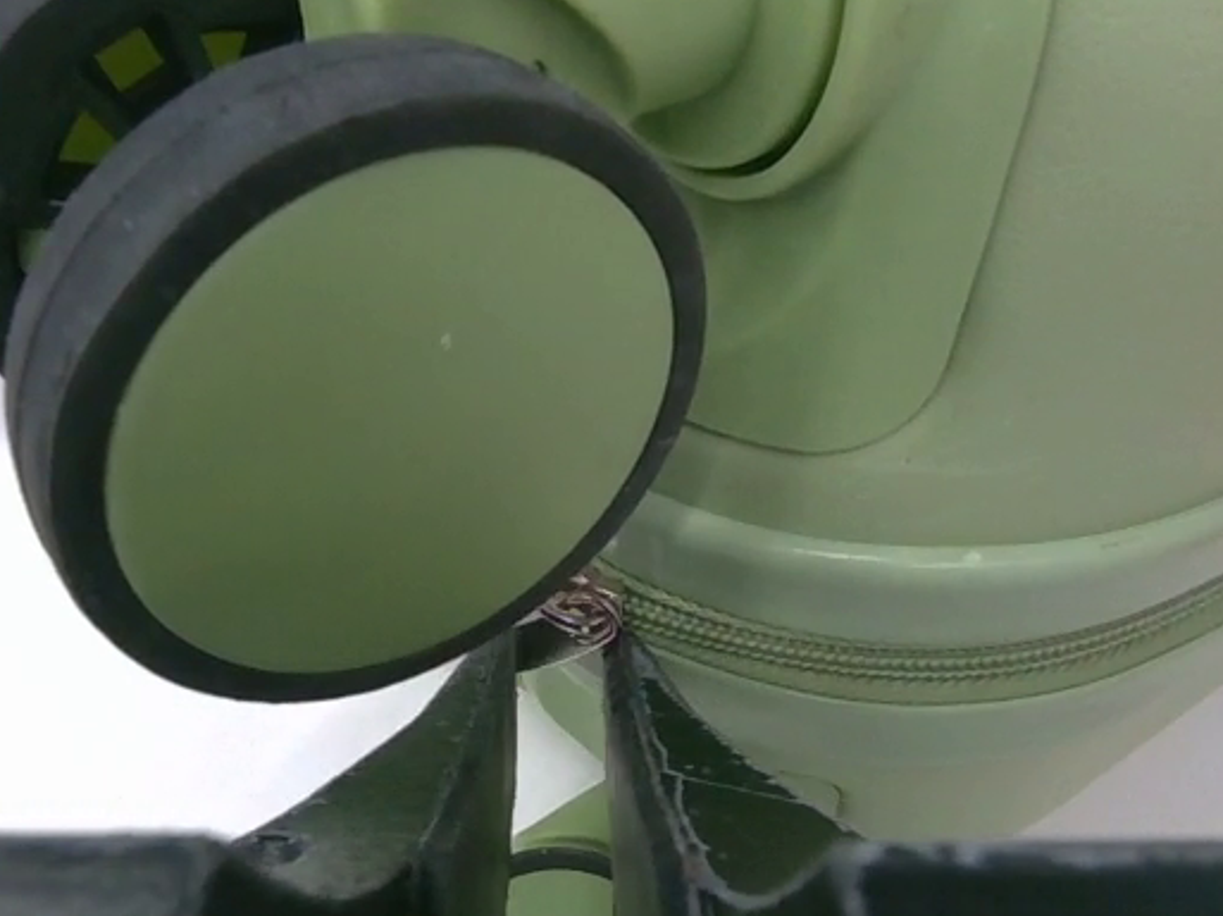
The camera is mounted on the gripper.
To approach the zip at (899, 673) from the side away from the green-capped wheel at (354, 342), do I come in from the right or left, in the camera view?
Right.
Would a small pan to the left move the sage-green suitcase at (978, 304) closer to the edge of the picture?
Yes.
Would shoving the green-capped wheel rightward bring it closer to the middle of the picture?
Yes.
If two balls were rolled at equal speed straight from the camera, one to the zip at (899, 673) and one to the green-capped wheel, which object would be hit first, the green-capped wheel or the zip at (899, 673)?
The green-capped wheel.
